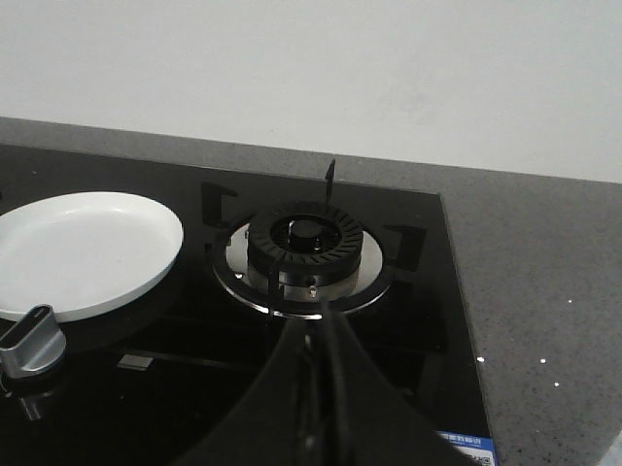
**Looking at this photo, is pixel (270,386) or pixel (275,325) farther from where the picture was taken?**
It would be pixel (275,325).

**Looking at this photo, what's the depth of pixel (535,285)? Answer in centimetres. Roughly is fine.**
Close to 47cm.

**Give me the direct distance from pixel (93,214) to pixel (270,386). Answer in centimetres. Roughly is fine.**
47cm

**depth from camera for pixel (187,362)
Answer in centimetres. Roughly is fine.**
Maybe 36cm.

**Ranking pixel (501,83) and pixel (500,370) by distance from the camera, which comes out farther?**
Pixel (501,83) sits farther back.

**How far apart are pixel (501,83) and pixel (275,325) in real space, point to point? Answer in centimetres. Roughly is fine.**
~45cm

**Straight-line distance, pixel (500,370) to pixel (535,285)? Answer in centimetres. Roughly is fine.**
Somewhere around 13cm.

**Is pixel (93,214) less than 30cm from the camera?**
no

